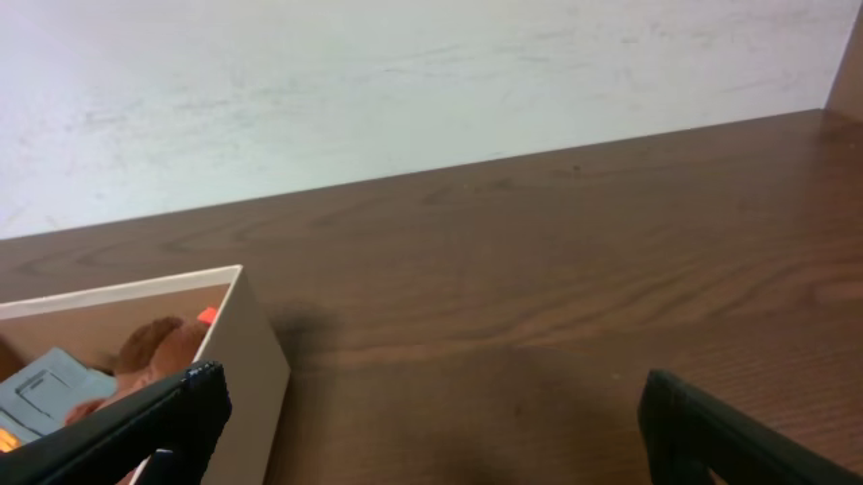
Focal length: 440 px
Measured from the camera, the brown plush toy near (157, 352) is 246 millimeters away.
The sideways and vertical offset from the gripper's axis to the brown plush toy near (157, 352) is 154 millimeters to the left and 88 millimeters down.
